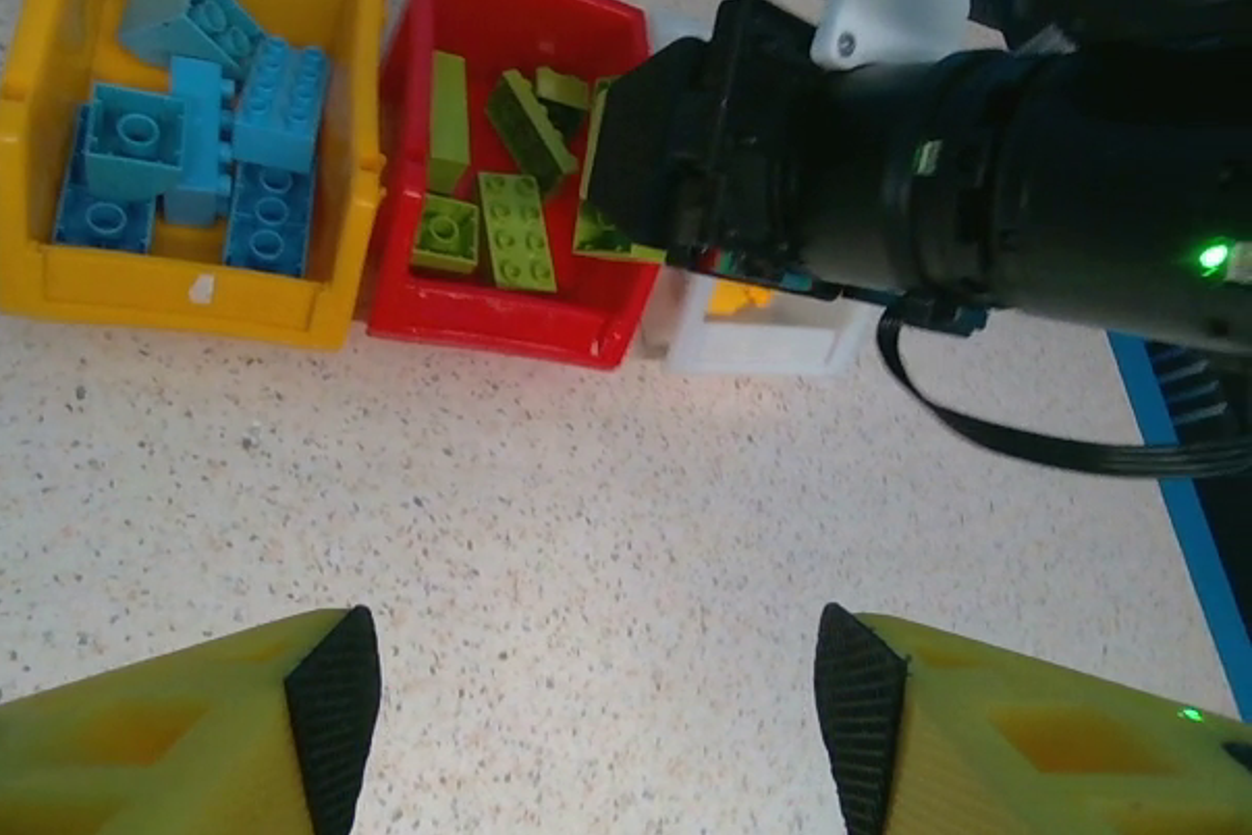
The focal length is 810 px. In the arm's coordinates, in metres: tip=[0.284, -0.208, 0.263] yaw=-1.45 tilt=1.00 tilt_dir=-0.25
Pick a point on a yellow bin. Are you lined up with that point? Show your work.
Yellow bin: pixel (48, 273)
Where the gripper would land if lowered vertically: (269, 702)
Offset right in the image ~ -0.101 m
Offset up in the image ~ 0.133 m
Image right, in the arm's axes = (cos(yaw), sin(yaw)) = (cos(-1.45), sin(-1.45)) = (0.121, -0.993)
Image up, in the arm's axes = (-sin(yaw), cos(yaw)) = (0.993, 0.121)
Move = offset right * image right + offset up * image up = -0.101 * (0.121, -0.993) + 0.133 * (0.993, 0.121) = (0.120, 0.116) m
Target = tip + move = (0.284, -0.208) + (0.120, 0.116) = (0.404, -0.092) m
Distance to move = sqrt(0.120**2 + 0.116**2) = 0.167 m
Lined up (within 0.02 m)? 0.167 >= 0.02, so no
